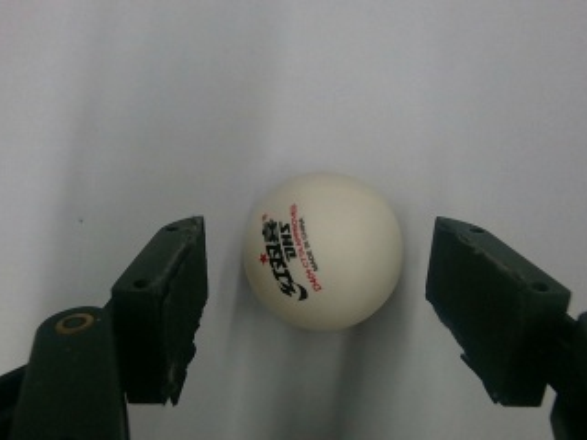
Give your best guess for how wide the small round ball is. Report lengths in cm. Format: JSON
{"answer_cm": 3.6}
At what distance from the camera does the small round ball appear, in cm? Format: JSON
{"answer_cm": 8.0}
